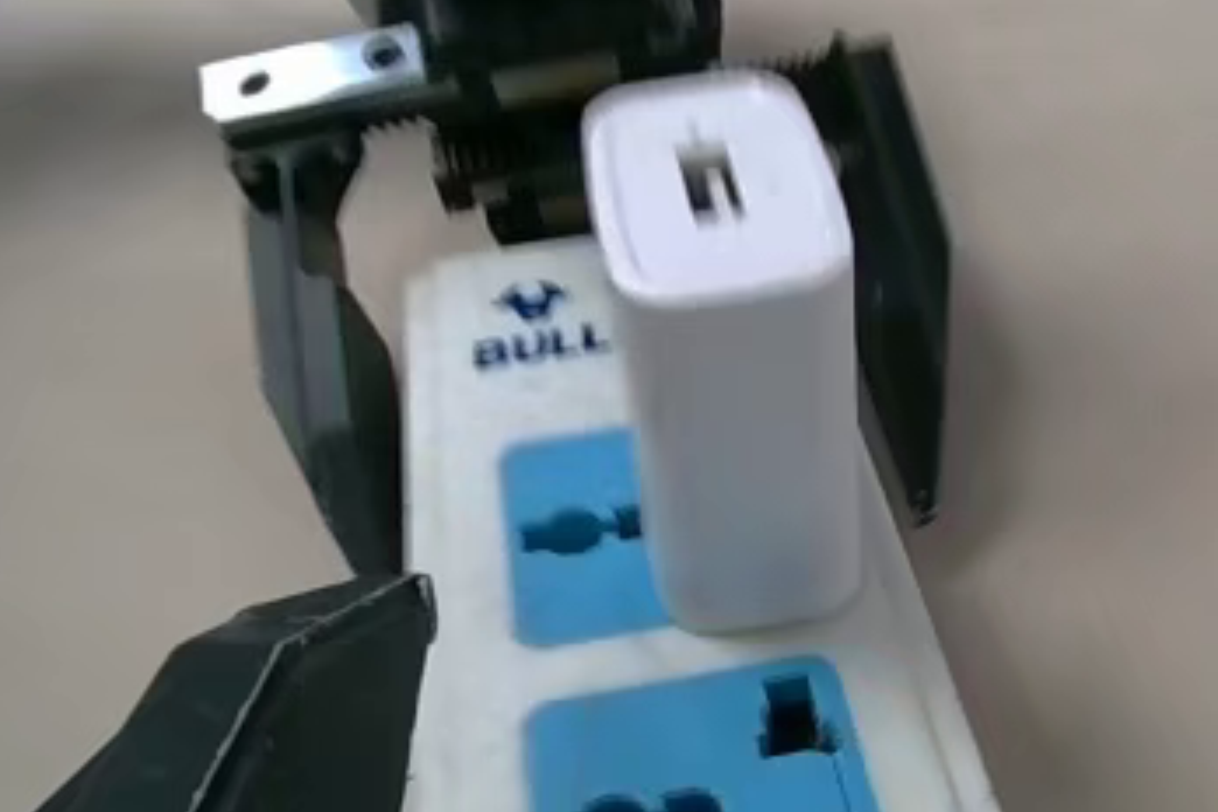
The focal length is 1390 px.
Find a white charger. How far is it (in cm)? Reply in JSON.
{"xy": [719, 211], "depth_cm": 14.2}
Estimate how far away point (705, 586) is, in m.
0.152
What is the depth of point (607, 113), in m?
0.154
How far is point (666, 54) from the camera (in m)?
0.208
